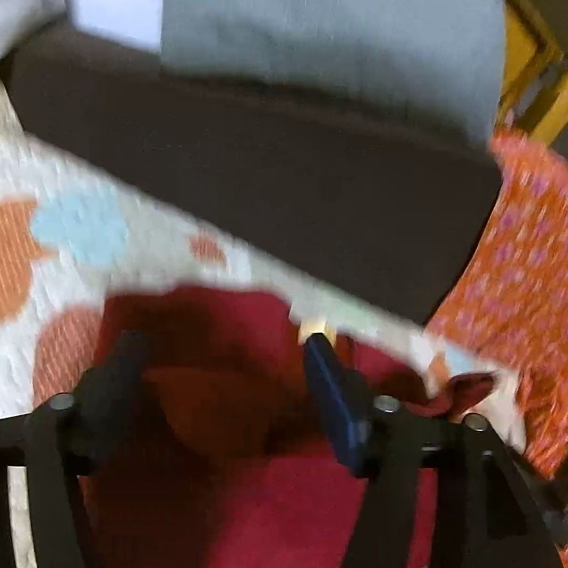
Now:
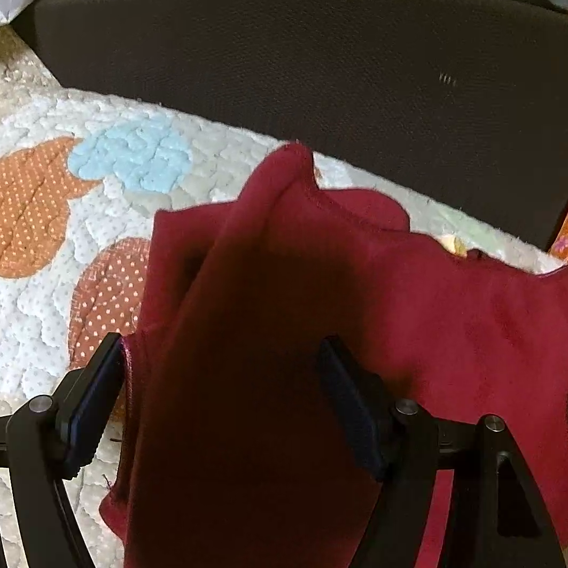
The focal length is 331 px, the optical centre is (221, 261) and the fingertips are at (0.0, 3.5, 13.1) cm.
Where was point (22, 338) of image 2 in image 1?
out of view
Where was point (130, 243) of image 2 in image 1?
[79, 309]
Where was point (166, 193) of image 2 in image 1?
[107, 269]
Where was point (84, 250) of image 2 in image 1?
[43, 309]
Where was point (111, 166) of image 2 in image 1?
[65, 236]
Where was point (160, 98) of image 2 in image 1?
[106, 162]
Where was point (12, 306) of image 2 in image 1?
out of view
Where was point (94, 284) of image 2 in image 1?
[53, 340]
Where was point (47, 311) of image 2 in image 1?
[15, 355]
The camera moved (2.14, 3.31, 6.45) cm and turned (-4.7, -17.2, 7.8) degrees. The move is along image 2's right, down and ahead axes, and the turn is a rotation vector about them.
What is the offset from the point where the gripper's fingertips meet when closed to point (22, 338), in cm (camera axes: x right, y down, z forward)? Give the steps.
Same point in image 1: out of view, so can't triangulate
Estimated depth ≈ 13.9 cm
Right of the camera ≈ -9.9 cm
Down from the camera ≈ 3.8 cm
Offset = (right, down, depth) - fingertips = (-9.9, 3.8, 13.9) - (0.0, 3.5, 13.1) = (-9.9, 0.3, 0.8) cm
Is that point where the fingertips would close? no
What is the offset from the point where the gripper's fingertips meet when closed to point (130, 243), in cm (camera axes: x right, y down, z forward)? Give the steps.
Same point in image 1: (79, 309)
Lens distortion: too large to triangulate
Estimated depth ≈ 17.4 cm
Right of the camera ≈ -5.0 cm
Down from the camera ≈ -1.0 cm
Offset = (right, down, depth) - fingertips = (-5.0, -1.0, 17.4) - (0.0, 3.5, 13.1) = (-5.0, -4.5, 4.3) cm
Is that point where the fingertips would close? no
